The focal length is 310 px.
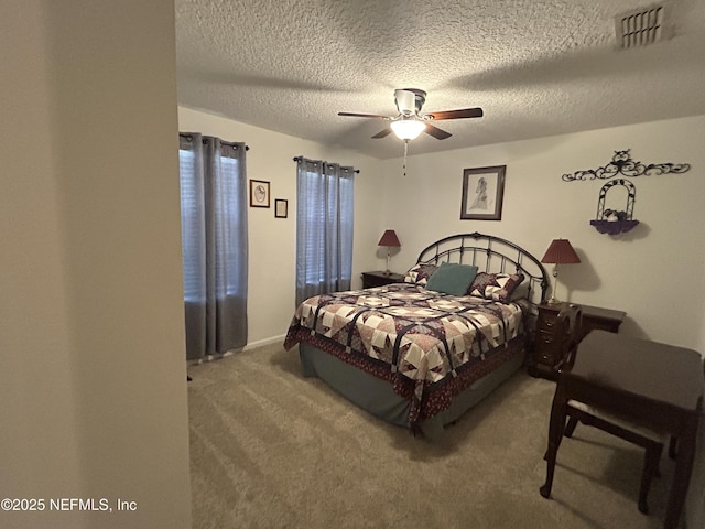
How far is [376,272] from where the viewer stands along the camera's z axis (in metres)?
4.77

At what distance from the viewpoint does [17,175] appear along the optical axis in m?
0.52

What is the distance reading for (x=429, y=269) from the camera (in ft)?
13.1

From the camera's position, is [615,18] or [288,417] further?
[288,417]

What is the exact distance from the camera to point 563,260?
3002 millimetres

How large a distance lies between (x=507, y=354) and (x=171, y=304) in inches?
114

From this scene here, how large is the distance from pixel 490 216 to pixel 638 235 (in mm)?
1362

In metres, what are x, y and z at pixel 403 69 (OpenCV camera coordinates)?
(0.33, -1.25, 2.01)

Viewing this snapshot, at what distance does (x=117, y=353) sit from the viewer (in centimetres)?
65

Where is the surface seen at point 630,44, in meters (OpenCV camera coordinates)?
(1.46, -1.15, 1.64)

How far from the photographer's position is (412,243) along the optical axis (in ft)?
15.2

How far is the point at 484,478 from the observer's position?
5.96ft

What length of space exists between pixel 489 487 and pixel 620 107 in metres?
2.95

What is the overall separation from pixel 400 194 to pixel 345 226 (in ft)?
3.38

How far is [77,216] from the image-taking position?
575 mm

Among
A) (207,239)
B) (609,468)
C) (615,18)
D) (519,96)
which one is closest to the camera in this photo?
(615,18)

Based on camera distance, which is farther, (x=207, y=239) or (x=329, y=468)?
(x=207, y=239)

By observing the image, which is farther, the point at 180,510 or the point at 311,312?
the point at 311,312

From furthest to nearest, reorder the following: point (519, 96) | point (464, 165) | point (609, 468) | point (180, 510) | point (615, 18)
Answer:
point (464, 165), point (519, 96), point (609, 468), point (615, 18), point (180, 510)

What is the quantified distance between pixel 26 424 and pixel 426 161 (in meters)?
4.49

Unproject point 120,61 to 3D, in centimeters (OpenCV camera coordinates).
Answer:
(-44, -38, 59)

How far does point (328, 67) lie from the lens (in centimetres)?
201

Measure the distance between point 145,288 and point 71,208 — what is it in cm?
19
